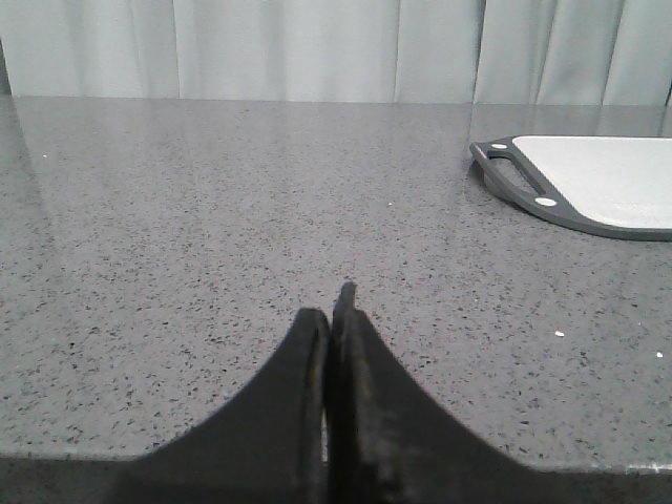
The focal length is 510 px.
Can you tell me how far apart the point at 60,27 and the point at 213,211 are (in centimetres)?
50.4

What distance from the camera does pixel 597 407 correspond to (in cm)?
21.0

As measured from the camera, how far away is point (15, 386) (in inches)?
8.56

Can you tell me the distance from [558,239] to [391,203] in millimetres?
123

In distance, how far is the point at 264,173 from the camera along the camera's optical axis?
466mm

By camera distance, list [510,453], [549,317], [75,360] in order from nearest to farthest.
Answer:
[510,453]
[75,360]
[549,317]

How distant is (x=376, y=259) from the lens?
32.0cm

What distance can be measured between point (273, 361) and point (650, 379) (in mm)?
203

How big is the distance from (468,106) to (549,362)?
22.17 inches

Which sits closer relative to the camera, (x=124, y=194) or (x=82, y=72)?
(x=124, y=194)

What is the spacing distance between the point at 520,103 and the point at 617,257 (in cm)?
48.0

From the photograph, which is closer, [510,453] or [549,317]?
[510,453]

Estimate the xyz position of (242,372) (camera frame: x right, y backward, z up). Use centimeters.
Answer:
(-4.2, -22.6, -6.3)

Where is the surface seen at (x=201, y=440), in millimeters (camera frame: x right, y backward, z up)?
(-17, -65, -27)

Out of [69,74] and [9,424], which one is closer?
[9,424]

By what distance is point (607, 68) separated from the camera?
74.4 cm

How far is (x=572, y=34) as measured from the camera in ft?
2.357

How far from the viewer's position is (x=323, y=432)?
10.3 cm

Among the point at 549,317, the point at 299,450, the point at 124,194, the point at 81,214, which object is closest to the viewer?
the point at 299,450

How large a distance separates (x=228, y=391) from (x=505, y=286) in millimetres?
166

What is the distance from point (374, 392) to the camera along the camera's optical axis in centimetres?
8.2

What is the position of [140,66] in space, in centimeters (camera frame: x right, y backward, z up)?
(-27.9, -73.5, 23.0)

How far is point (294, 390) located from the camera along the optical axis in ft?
0.265
